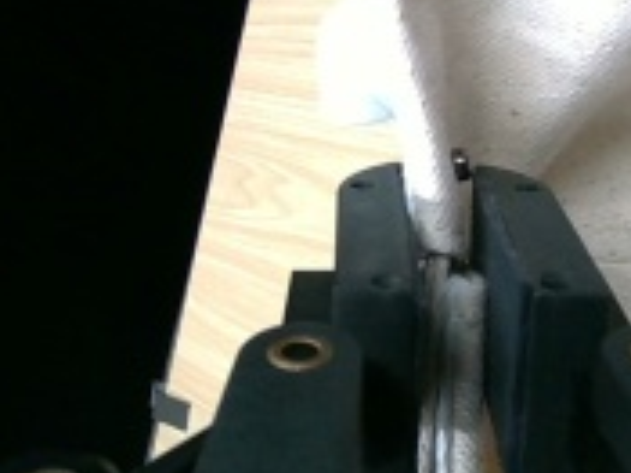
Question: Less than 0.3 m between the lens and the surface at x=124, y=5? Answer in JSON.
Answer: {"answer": false}

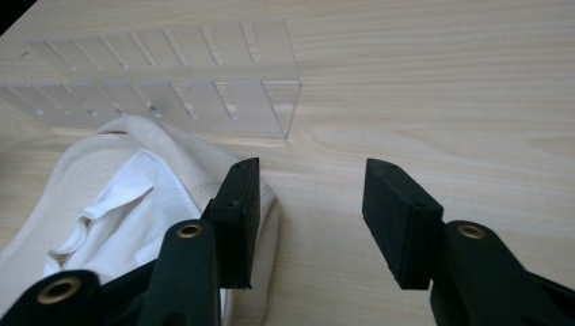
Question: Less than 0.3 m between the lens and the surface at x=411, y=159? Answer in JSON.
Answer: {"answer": true}

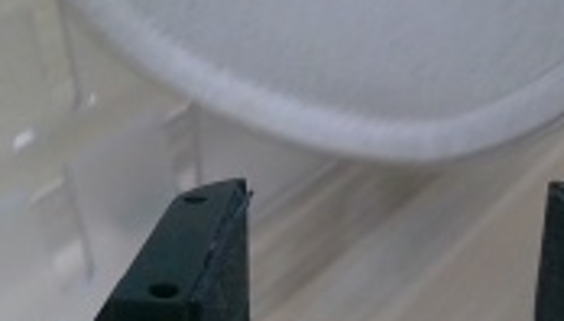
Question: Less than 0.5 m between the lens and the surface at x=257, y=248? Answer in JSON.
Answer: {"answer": true}

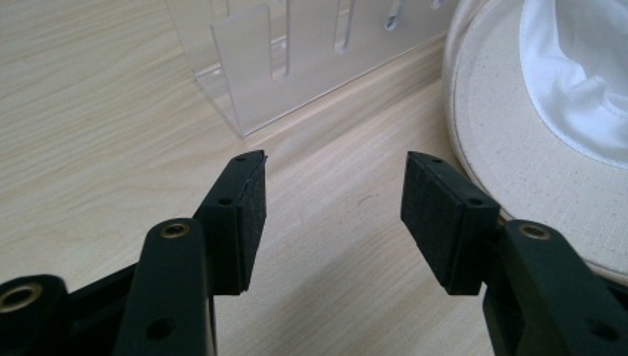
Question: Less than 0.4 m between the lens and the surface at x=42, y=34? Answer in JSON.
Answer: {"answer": true}

